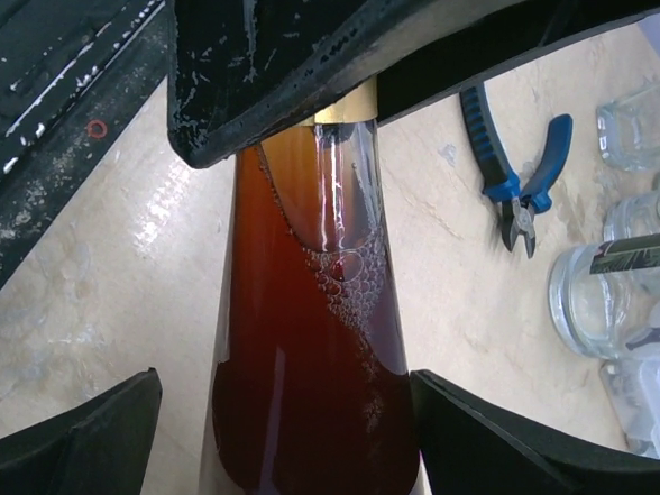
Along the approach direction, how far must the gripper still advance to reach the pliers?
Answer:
0.215 m
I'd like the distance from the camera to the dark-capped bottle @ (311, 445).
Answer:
0.105 m
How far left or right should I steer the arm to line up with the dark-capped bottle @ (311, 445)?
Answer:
right: 0.006 m
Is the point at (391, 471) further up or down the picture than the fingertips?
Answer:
down
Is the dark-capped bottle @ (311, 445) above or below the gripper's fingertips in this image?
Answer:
below
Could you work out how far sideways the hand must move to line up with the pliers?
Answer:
right: 0.183 m
